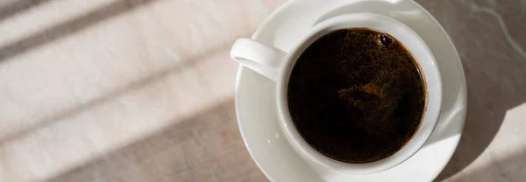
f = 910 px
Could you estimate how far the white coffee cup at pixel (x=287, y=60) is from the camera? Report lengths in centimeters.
I'd estimate 46.8 cm.
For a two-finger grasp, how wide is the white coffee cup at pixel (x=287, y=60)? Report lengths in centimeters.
roughly 8.2 cm
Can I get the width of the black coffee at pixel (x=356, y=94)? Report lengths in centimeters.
About 7.2 cm, judging by the image.
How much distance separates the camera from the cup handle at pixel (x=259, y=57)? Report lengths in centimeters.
It's about 45.6 cm away.
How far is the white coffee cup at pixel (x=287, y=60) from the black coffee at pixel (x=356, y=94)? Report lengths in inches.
I get 1.9 in.
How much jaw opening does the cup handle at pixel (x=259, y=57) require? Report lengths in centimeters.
Roughly 1.4 cm.
